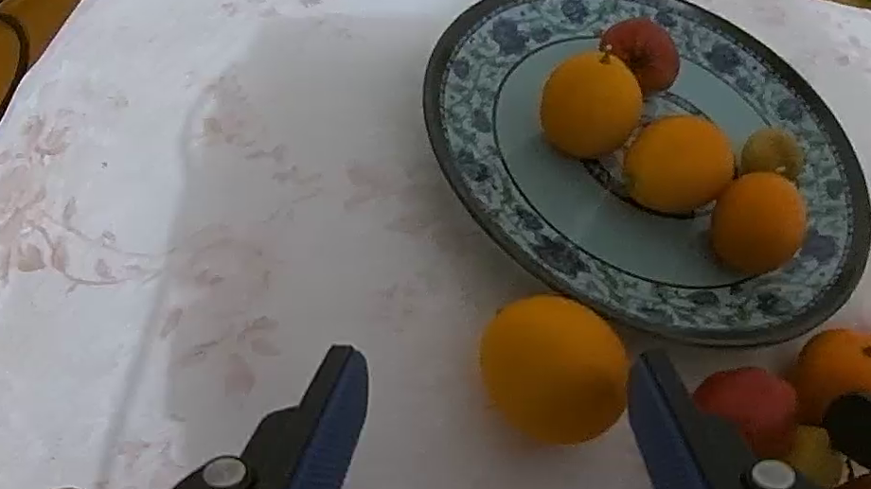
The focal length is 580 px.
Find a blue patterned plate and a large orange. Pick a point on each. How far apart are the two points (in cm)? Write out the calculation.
Blue patterned plate: pixel (562, 216), depth ~ 18.0 cm
Large orange: pixel (552, 360), depth ~ 12.7 cm
Gap in the image plane ~ 3.3 cm
Depth gap = 18.0 - 12.7 = 5.3 cm
Distance = sqrt(gap in the image plane**2 + depth gap**2) = sqrt(3.3**2 + 5.3**2) = 6.2 cm
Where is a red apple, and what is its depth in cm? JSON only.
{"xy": [636, 41], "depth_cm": 20.0}
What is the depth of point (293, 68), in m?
0.21
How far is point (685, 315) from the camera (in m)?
0.16
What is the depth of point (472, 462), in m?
0.14
